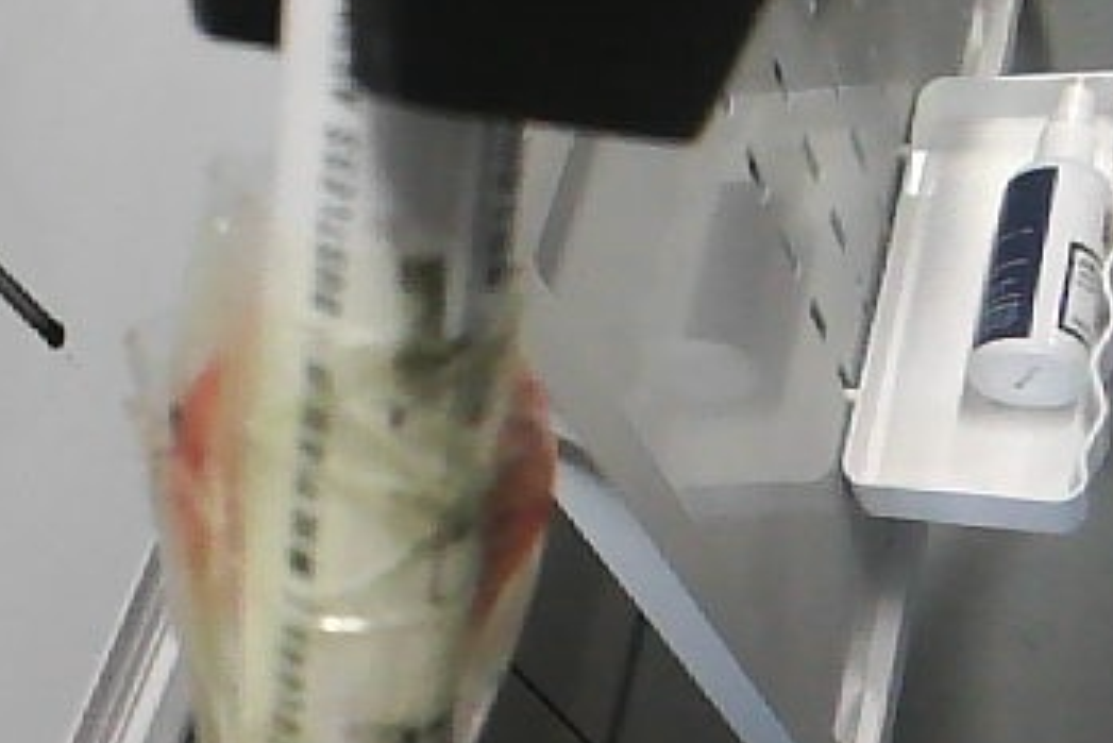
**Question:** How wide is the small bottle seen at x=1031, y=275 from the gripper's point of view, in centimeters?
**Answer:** I'd put it at 3.7cm.

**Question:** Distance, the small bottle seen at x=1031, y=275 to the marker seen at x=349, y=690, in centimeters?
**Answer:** 52.5cm

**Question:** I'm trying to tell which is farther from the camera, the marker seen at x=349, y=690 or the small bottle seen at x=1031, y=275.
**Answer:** That would be the small bottle.

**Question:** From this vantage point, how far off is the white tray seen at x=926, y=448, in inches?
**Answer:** Maybe 22.8in.

